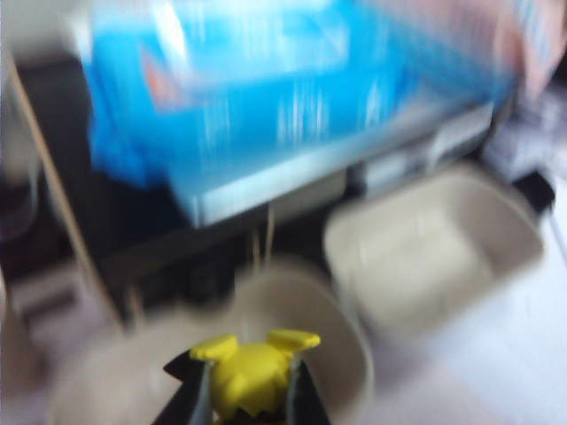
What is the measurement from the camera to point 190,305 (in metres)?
0.239

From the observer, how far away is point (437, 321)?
295 millimetres

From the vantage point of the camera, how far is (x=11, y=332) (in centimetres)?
23.2

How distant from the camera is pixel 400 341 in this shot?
1.031ft

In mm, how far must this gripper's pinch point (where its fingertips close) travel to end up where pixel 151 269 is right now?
145

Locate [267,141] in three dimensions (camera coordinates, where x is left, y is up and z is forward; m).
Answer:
(0.014, 0.043, 0.237)

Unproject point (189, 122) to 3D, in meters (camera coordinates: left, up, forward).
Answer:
(0.053, 0.048, 0.211)

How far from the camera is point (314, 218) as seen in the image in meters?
0.321

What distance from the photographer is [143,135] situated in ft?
0.689

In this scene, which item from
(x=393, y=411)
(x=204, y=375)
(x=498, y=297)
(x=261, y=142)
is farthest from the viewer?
(x=498, y=297)

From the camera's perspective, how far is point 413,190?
350 mm

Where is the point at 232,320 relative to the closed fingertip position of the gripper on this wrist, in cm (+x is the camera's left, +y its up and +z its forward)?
(3.2, -3.7, 18.9)

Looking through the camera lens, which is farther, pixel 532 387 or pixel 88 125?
pixel 532 387

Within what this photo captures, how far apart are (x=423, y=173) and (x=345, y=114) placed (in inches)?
5.39

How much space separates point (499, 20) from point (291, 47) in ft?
0.532

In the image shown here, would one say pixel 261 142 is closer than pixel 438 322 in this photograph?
Yes

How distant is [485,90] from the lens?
31.3 centimetres

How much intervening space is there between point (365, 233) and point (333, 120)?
0.127 meters

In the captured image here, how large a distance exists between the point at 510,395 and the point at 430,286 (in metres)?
0.097

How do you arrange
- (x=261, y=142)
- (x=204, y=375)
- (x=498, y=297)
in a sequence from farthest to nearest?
(x=498, y=297)
(x=261, y=142)
(x=204, y=375)

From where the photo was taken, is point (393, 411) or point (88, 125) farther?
point (393, 411)

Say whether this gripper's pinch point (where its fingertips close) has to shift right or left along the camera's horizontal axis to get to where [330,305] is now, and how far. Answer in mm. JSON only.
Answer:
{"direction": "right", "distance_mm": 37}

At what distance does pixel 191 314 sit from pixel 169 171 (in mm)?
93

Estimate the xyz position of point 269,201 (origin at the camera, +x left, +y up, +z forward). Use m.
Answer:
(0.013, 0.007, 0.242)

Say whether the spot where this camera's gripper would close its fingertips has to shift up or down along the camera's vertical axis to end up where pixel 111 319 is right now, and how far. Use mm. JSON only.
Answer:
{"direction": "down", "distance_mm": 24}

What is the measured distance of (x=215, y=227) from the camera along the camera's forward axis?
23.0cm

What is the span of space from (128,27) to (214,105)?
7.5 centimetres
